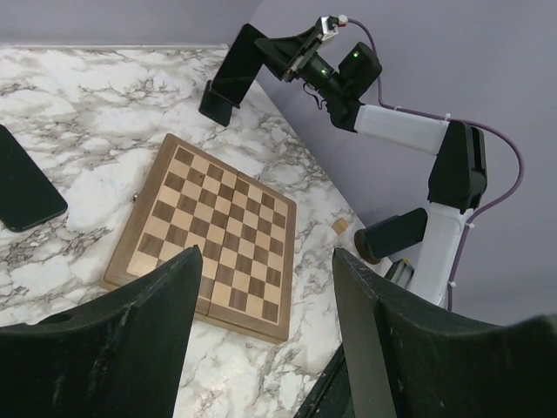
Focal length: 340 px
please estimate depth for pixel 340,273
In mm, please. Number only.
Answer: 129
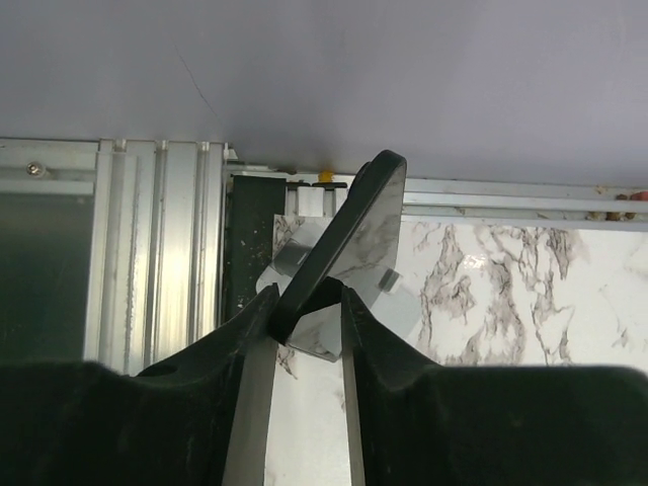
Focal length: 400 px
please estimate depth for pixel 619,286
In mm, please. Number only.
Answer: 315
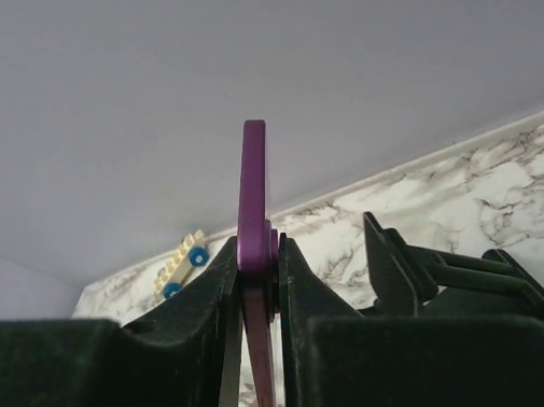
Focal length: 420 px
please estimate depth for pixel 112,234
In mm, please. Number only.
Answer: 725
